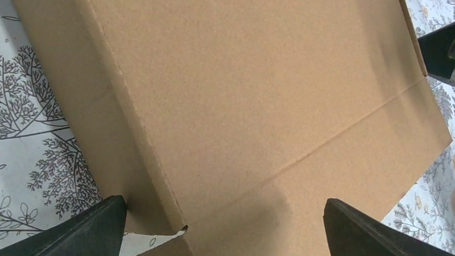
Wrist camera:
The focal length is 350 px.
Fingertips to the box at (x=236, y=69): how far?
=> 6.8 centimetres.
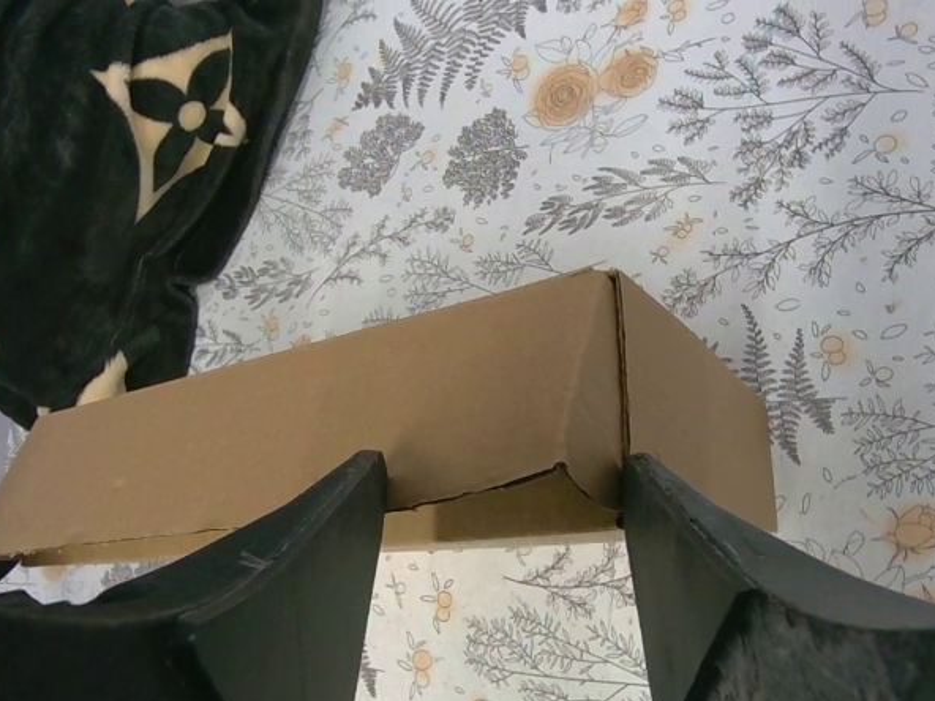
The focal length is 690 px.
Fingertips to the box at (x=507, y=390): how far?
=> 1.7 centimetres.
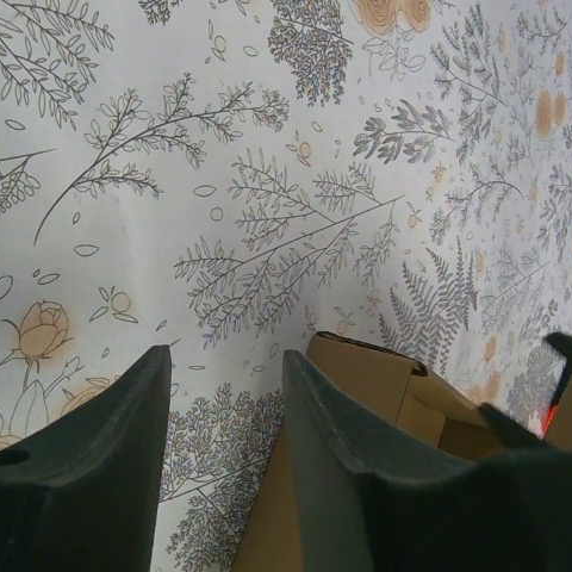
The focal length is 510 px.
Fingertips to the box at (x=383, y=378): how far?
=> 10.3 centimetres.
